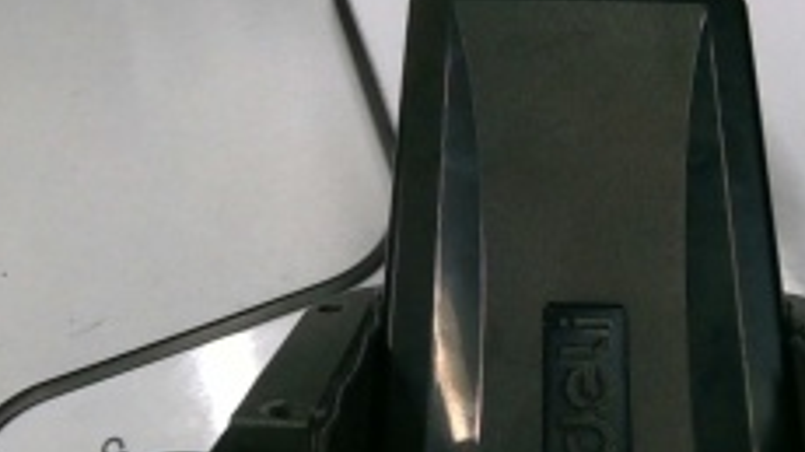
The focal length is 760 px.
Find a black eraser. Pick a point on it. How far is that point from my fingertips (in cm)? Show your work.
Where the fingertips would meet: at (555, 331), depth ≈ 11.2 cm
Black eraser: at (572, 376), depth ≈ 7.6 cm
Forward = object depth - fingertip depth = 7.6 - 11.2 = -3.6 cm
Right of the fingertips ≈ -0.1 cm
Down from the fingertips ≈ 0.2 cm
Straight-line distance = sqrt(forward^2 + right^2 + down^2) = sqrt((-3.6)^2 + (-0.1)^2 + 0.2^2) = 3.6 cm
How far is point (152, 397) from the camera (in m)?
0.136
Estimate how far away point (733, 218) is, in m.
0.083
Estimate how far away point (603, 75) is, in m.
0.089
